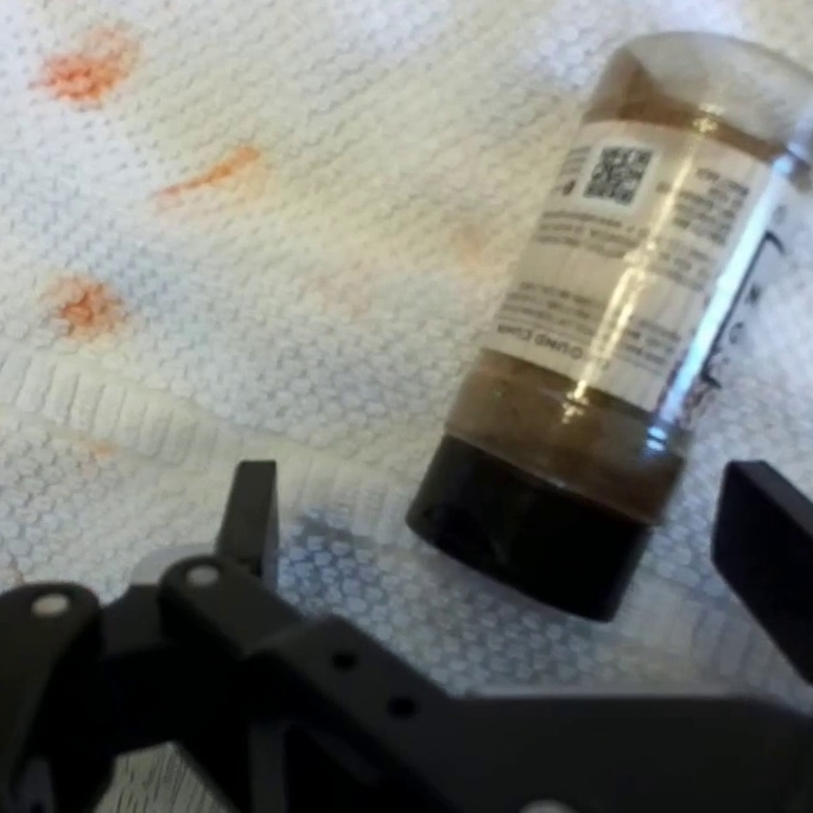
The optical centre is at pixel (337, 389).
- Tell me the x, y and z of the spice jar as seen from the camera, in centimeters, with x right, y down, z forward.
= [5.5, -2.6, 14.8]
